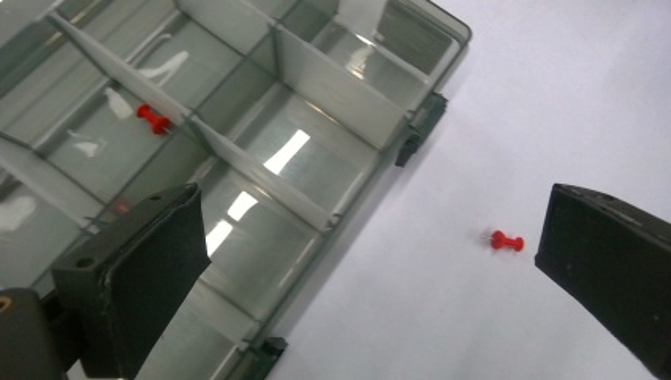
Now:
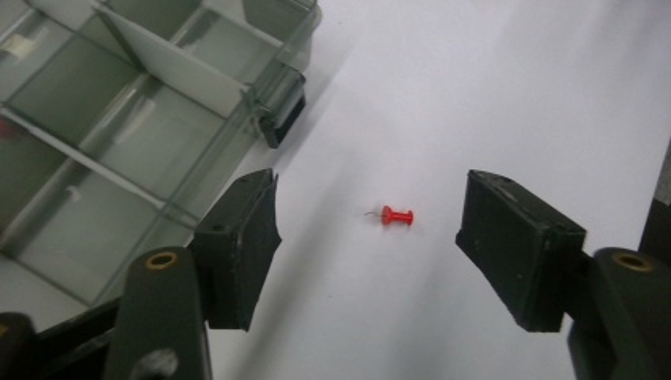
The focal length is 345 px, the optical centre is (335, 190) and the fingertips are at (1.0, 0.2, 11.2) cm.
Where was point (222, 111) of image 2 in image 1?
[366, 130]
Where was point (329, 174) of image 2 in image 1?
[445, 195]
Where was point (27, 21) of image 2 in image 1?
[172, 23]
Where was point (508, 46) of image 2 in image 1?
[615, 85]
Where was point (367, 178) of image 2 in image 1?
[479, 202]
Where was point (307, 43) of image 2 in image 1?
[452, 73]
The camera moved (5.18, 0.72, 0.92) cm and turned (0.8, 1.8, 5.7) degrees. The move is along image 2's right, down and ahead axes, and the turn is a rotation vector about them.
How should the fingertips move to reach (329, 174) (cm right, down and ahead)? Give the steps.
Match in image 1: (445, 195)
Lens distortion: small
With the camera's turn undone = (445, 195) rotated by (-0.8, -1.8, -5.7) degrees = (433, 189)
Shift in x = 433 - 329 = 104 px
Pixels from centre = 433 - 335 = 98 px
Depth = (focal length * move right - pixels from centre * move ahead) / shift = (345 * 5.18 - 98 * 0.92) / 104 = (1787.1 - 90.16) / 104 = 1696.94 / 104 = 16.3 cm
Right of the camera = (x - centre x) * depth / focal length = (329 - 335) * 16.3 / 345 = -0.3 cm
Down from the camera = (y - centre y) * depth / focal length = (174 - 190) * 16.3 / 345 = -0.8 cm
Offset = (right, down, depth) - fingertips = (-0.3, -0.8, 16.3) - (1.0, 0.2, 11.2) = (-1.3, -1.0, 5.1) cm
Between the fingers? no
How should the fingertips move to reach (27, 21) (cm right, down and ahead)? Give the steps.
Match in image 1: (172, 23)
Lens distortion: small
With the camera's turn undone = (172, 23) rotated by (-0.8, -1.8, -5.7) degrees = (144, 44)
Shift in x = 144 - 27 = 117 px
Pixels from centre = 144 - 335 = -191 px
Depth = (focal length * move right - pixels from centre * move ahead) / shift = (345 * 5.18 - (-191) * 0.92) / 117 = (1787.1 - (-175.72)) / 117 = 1962.82 / 117 = 16.8 cm
Right of the camera = (x - centre x) * depth / focal length = (27 - 335) * 16.8 / 345 = -15.0 cm
Down from the camera = (y - centre y) * depth / focal length = (21 - 190) * 16.8 / 345 = -8.2 cm
Offset = (right, down, depth) - fingertips = (-15.0, -8.2, 16.8) - (1.0, 0.2, 11.2) = (-16.0, -8.4, 5.6) cm
Between the fingers? no
